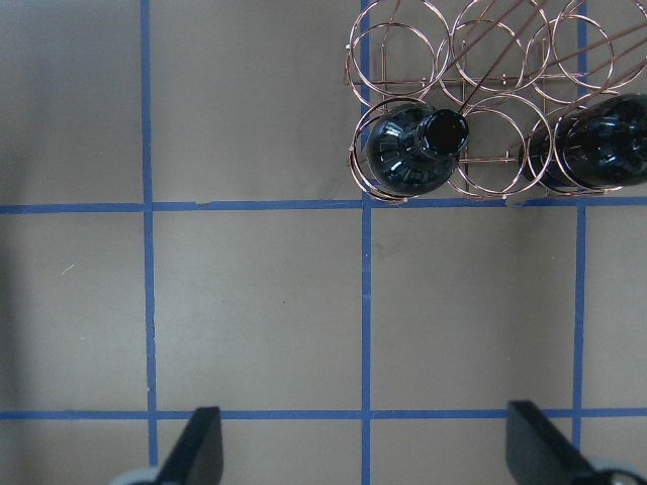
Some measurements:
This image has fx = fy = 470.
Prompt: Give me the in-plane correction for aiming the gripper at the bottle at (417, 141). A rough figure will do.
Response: Right 0.04 m and up 0.11 m.

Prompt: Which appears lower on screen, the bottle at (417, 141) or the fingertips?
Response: The fingertips.

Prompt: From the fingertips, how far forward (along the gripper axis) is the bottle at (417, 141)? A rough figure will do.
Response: Around 0.13 m.

